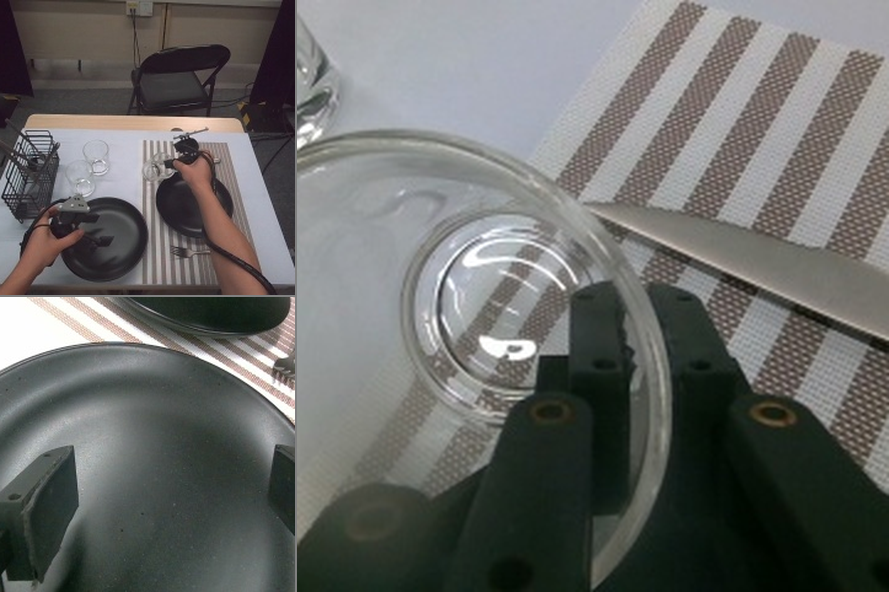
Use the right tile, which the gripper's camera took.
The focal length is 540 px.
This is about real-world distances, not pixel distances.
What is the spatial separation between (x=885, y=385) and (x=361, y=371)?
153mm

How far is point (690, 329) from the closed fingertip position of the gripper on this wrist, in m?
0.023

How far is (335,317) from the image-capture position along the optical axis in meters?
0.167

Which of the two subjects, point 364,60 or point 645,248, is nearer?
point 645,248

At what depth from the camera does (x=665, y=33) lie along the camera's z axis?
208mm

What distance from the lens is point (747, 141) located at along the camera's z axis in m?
0.183

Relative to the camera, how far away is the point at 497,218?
0.163 meters

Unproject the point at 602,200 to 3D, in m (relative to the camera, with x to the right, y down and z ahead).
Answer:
(0.003, -0.033, 0.185)

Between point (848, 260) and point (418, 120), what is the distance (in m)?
0.167

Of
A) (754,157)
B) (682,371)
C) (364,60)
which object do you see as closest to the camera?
(682,371)

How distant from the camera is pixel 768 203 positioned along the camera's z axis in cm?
17.3

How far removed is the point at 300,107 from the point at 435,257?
113 millimetres

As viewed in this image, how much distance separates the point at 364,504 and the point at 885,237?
0.159 metres

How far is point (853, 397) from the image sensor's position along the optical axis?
147 millimetres

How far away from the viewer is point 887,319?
0.496 feet

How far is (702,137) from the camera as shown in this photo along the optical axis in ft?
0.614

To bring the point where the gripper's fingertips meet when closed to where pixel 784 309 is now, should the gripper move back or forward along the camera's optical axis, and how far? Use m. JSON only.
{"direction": "forward", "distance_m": 0.047}

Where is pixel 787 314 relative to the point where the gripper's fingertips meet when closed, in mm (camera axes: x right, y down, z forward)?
(50, -1, 47)

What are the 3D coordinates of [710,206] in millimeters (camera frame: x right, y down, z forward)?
(38, -30, 177)

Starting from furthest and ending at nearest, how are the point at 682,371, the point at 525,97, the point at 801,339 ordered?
the point at 525,97
the point at 801,339
the point at 682,371

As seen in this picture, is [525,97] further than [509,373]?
Yes

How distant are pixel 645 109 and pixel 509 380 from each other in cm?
11.0

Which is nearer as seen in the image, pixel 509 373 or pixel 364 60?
pixel 509 373

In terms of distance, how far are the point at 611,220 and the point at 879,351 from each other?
8.9 cm

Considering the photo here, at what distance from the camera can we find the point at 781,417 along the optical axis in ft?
0.234

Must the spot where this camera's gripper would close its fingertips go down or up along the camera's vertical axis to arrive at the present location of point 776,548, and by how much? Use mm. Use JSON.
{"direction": "down", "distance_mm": 20}

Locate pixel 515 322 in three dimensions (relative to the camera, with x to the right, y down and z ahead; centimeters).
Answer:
(-2.3, 0.8, 16.0)
